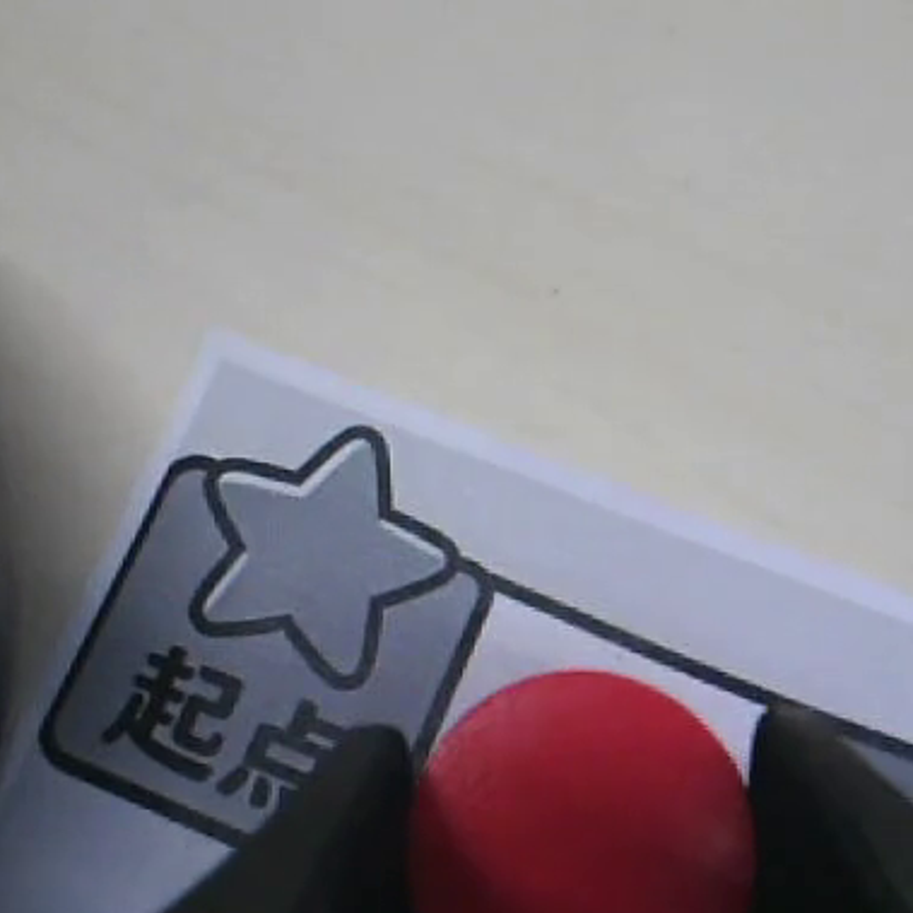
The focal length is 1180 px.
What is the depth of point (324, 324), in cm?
18.3
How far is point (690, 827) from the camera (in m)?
0.11
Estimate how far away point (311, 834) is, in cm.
9.2
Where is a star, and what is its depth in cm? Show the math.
Position in the image: (324, 552)
Opposite edges: (208, 499), (430, 588)
Apparent size = sqrt((430 - 208)^2 + (588 - 499)^2) = 239 px
True size: about 3.6 cm
Depth = focal length * true size / apparent size = 1180 * 3.6 / 239 = 17.8 cm
